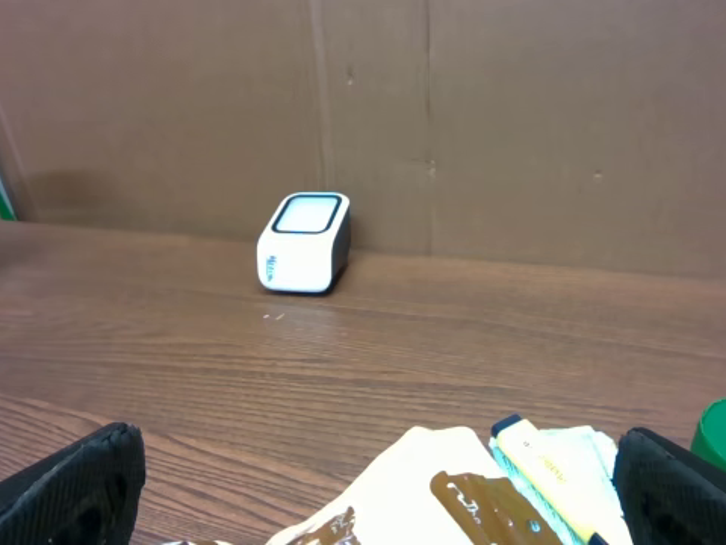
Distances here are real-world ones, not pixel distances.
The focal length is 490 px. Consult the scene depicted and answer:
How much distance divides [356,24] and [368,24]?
0.050 feet

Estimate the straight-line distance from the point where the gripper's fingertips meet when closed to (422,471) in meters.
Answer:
0.192

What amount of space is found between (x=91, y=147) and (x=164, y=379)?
1.809 ft

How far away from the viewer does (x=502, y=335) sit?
471mm

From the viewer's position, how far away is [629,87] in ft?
1.602

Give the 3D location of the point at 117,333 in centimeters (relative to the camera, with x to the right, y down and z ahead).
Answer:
(-25.6, 6.4, 52.1)

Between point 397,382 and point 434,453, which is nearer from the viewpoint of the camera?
point 434,453

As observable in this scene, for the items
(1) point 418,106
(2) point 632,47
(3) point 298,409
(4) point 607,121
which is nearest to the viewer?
(3) point 298,409

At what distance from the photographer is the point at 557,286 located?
0.551 meters

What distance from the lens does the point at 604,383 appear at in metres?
0.395

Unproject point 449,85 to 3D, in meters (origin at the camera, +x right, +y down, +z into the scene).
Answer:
(0.100, -0.214, 0.556)

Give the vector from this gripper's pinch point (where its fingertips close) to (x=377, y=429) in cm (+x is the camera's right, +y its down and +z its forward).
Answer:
(0.7, 8.3, 27.2)

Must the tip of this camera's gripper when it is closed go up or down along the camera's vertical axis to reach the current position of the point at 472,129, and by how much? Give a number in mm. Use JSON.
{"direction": "up", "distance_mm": 201}

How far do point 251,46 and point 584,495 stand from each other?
2.011 feet

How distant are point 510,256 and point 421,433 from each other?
1.204ft

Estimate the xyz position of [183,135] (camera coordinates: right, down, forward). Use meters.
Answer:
(-0.264, -0.202, 0.733)

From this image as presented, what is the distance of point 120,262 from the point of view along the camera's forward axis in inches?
27.79

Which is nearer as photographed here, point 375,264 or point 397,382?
point 397,382

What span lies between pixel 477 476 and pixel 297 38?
539 millimetres

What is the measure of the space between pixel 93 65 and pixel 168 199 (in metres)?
0.220

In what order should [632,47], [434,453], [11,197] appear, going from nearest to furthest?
1. [434,453]
2. [632,47]
3. [11,197]

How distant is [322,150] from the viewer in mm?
654

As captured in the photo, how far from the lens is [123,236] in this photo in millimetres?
811

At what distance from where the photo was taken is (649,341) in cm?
44.3

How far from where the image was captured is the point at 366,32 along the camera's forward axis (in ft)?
1.865

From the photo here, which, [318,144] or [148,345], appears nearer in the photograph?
[148,345]

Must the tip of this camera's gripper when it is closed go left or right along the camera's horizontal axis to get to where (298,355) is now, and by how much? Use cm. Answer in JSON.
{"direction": "left", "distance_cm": 6.3}
